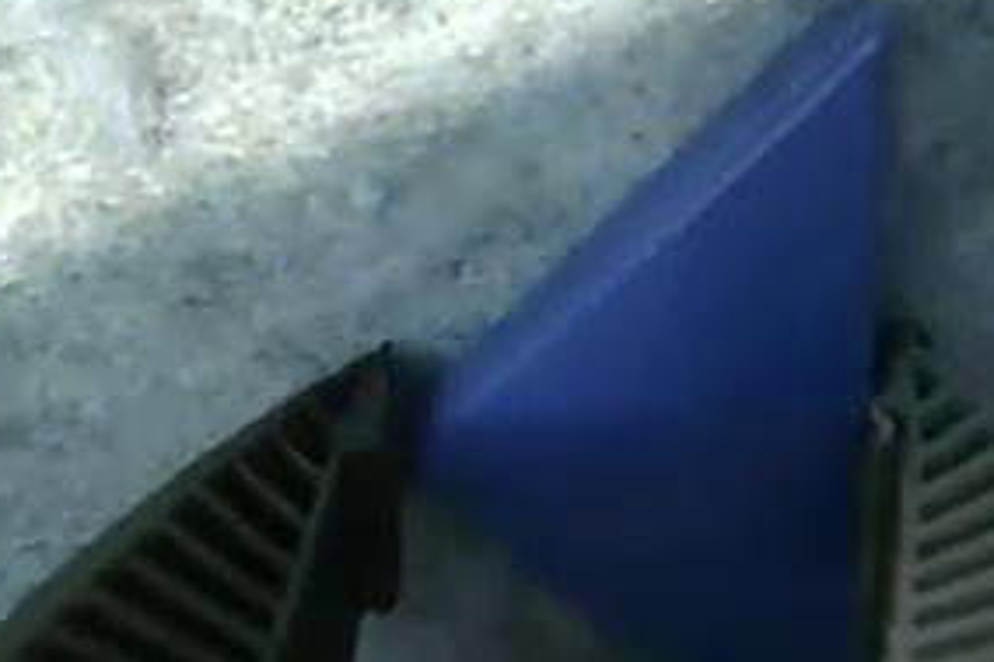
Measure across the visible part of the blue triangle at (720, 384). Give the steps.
Physical span: about 3.1 cm
Opposite edges: (447, 367), (873, 394)
Span in the image = sqrt((873 - 447)^2 + (394 - 367)^2) = 427 px
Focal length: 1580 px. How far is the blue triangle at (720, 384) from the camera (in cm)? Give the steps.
Distance = focal length * physical span / span in the image = 1580 * 3.1 / 427 = 11.5 cm
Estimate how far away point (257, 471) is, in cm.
11.2
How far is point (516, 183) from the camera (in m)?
0.11
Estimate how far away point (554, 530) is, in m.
0.12
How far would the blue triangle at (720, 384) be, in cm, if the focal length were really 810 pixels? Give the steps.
Distance = focal length * physical span / span in the image = 810 * 3.1 / 427 = 5.9 cm
